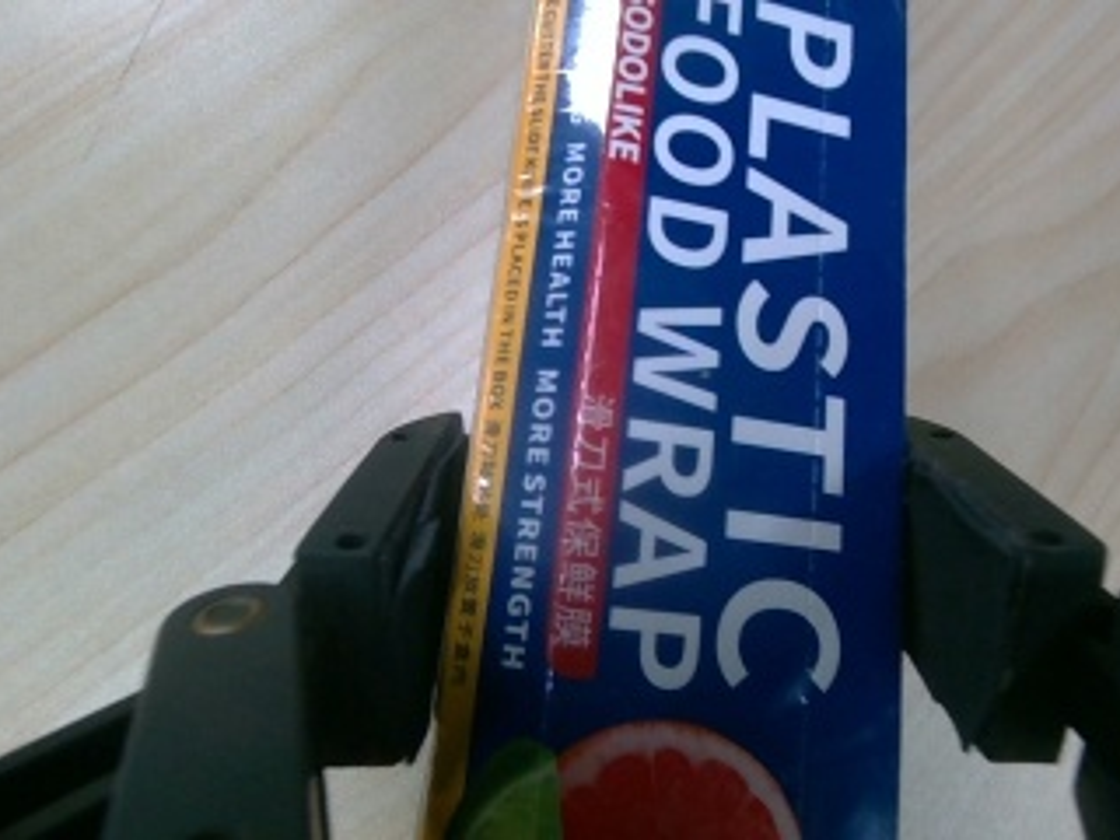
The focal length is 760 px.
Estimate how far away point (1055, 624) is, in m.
0.068
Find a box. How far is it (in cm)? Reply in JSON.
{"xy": [670, 698], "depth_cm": 7.6}
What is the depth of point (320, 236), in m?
0.140
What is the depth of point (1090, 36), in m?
0.170
